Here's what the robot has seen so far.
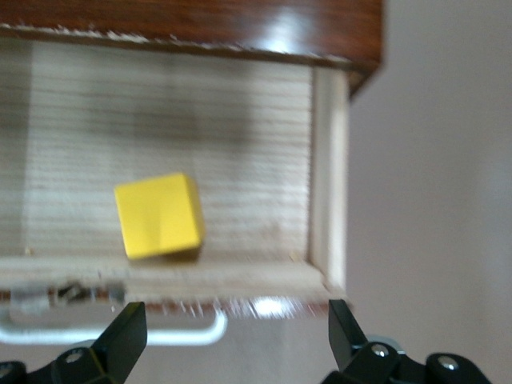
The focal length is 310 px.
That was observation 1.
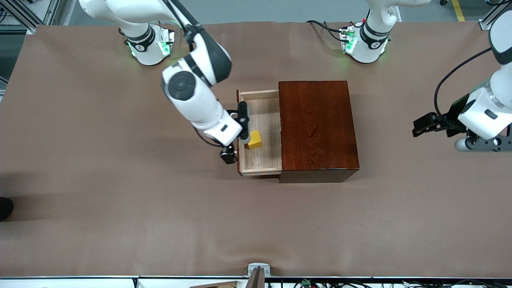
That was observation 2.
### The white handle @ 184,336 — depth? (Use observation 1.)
Around 0.225 m

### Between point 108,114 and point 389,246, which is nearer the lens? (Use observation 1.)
Point 108,114

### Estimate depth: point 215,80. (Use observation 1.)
Around 0.267 m

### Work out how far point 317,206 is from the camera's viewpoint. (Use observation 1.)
Around 0.246 m

